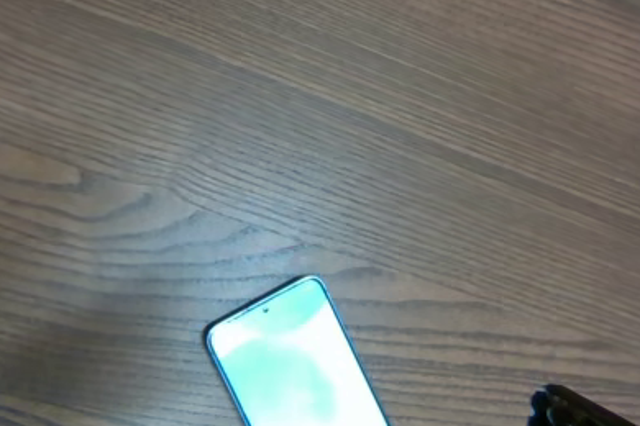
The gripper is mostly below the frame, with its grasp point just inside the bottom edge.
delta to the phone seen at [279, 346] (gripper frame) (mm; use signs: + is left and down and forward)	-21, 119, 167
